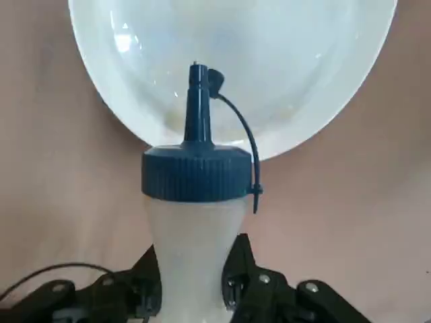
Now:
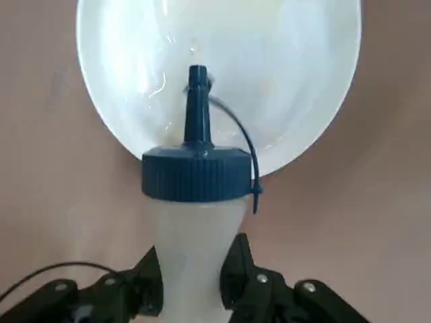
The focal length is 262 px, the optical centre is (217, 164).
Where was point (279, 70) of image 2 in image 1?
[301, 37]
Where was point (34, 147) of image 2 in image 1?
[25, 131]
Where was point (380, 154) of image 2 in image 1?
[393, 124]
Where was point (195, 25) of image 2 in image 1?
out of view
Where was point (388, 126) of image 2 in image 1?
[407, 95]
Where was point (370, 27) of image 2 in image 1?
out of view
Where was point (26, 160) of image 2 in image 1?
[19, 146]
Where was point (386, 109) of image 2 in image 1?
[407, 77]
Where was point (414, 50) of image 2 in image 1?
out of view
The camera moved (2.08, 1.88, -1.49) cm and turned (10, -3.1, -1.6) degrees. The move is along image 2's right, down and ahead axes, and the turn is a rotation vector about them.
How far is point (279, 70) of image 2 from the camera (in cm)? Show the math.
In image 1: (301, 37)
Lens distortion: small
Without the rotation = (301, 37) rotated by (-10, 3.1, 1.6) degrees = (314, 90)
Shift in x = 314 − 279 = 35 px
Pixels from centre = 314 − 217 = 97 px
Depth = (focal length × move right − pixels from centre × move ahead) ÷ shift = (262 × 2.08 − 97 × (-1.49)) ÷ 35 = (544.96 − (-144.53)) ÷ 35 = 689.49 ÷ 35 = 19.7 cm
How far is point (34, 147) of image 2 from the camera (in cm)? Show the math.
In image 1: (25, 131)
Lens distortion: small
Without the rotation = (25, 131) rotated by (-10, 3.1, 1.6) degrees = (48, 172)
Shift in y = 172 − 147 = 25 px
Pixels from centre = 172 − 164 = 8 px
Depth = (focal length × move down − pixels from centre × move ahead) ÷ shift = (262 × 1.88 − 8 × (-1.49)) ÷ 25 = (492.56 − (-11.92)) ÷ 25 = 504.48 ÷ 25 = 20.2 cm
